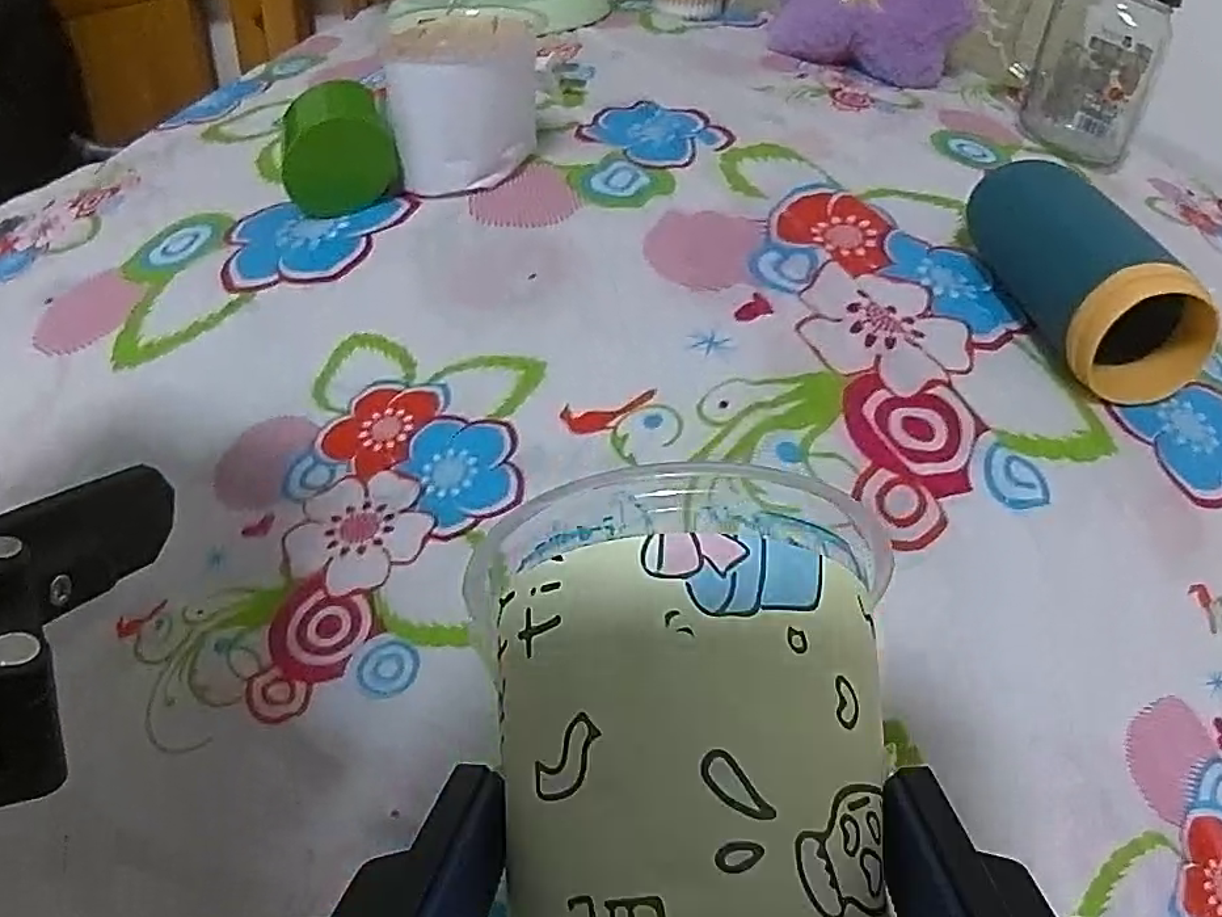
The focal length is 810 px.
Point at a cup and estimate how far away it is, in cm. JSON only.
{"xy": [671, 627], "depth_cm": 10.5}
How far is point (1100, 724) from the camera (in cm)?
19.2
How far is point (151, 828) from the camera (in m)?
0.15
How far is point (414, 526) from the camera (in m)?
0.21
